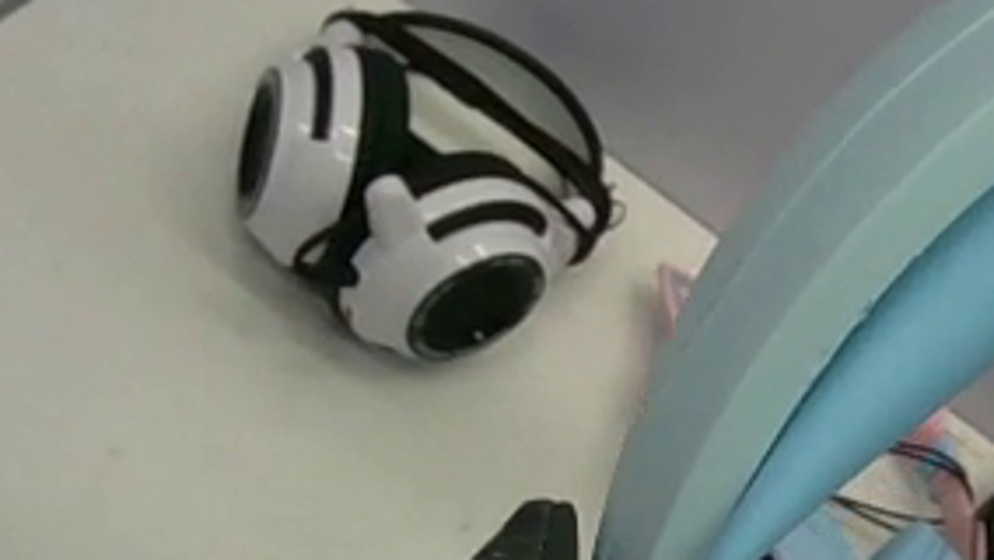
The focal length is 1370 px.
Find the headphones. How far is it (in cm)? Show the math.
Pixel: (421, 243)
Edge pixels: (301, 52), (541, 292)
Size in the image = sqrt((541 - 301)^2 + (292 - 52)^2) = 339 px
Actual size: about 14.1 cm
Distance from the camera = focal length * actual size / size in the image = 1370 * 14.1 / 339 = 57.0 cm
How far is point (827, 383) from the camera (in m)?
0.11
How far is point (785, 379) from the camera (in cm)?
10.9
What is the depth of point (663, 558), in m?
0.11
